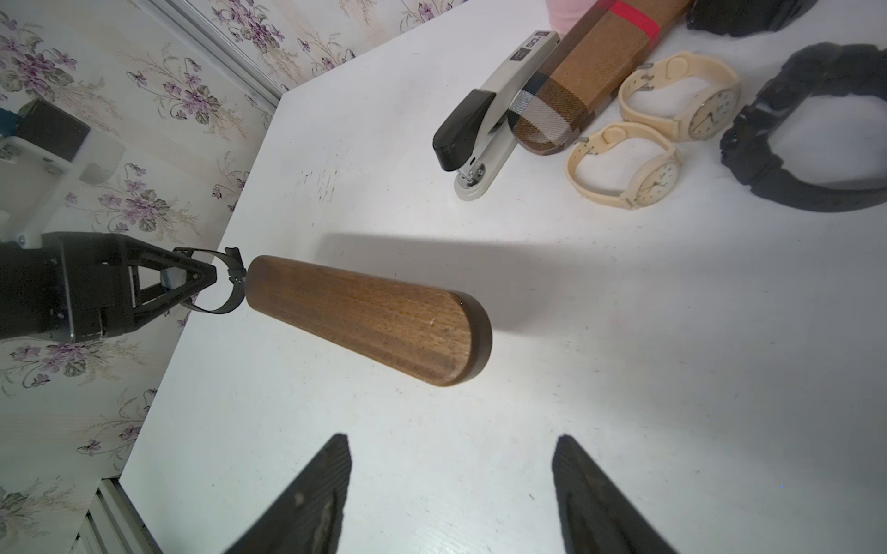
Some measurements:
The stapler at (x=476, y=143) is placed, relative to the black watch at (x=731, y=24), to the left in this shot.
The way the black watch at (x=731, y=24) must go, vertically in the frame, to land at the stapler at (x=476, y=143) is down.
